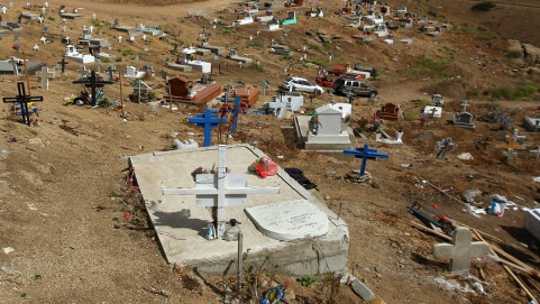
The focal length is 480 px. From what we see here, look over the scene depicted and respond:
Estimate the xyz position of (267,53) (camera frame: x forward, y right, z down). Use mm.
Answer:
(29508, -203, -6281)

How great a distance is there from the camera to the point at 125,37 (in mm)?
26211

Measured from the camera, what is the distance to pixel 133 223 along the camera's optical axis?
727 centimetres

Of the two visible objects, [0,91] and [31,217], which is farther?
[0,91]

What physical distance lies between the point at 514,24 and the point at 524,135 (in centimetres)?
4950

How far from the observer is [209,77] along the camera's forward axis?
22.0 meters

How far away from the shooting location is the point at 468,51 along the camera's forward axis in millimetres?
38947

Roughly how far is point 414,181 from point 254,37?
22234 millimetres

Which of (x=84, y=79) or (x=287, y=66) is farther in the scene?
(x=287, y=66)

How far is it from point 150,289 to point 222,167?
174 centimetres

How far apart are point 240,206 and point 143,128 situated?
7137 mm

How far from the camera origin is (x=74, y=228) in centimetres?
687

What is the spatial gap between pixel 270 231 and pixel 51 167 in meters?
4.58

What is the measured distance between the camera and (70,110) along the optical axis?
1319 centimetres

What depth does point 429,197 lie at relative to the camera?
1150 cm

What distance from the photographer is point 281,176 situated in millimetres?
8813

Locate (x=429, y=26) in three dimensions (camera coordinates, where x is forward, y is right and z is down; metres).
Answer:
(41.90, 13.81, -11.13)

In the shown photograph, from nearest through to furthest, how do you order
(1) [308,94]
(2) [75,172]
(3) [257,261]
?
(3) [257,261] < (2) [75,172] < (1) [308,94]

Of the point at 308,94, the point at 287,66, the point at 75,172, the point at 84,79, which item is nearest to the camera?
the point at 75,172

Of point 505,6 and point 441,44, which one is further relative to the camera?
point 505,6

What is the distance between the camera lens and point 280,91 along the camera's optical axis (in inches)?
836

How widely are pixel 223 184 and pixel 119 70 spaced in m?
15.5

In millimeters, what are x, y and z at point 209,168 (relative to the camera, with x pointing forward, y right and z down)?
(8817, -1145, 284)
